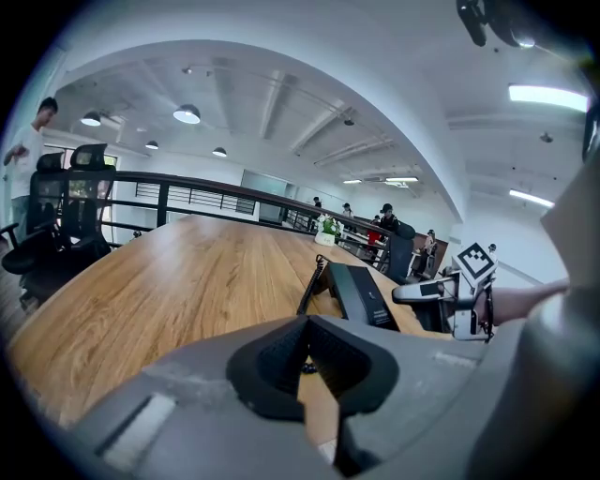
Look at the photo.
distance between the telephone seen at x=361, y=292 and pixel x=401, y=193 = 6.2 metres
camera depth of pixel x=292, y=168 = 5.6 metres
camera range to pixel x=360, y=131 = 3.0 metres
pixel x=401, y=193 depth estimate = 4.7 metres
viewer distance to pixel x=290, y=137 = 4.5 metres
depth of pixel x=324, y=162 = 5.3 metres
pixel x=357, y=116 to the telephone seen at x=361, y=292 depth separation = 2.1 metres
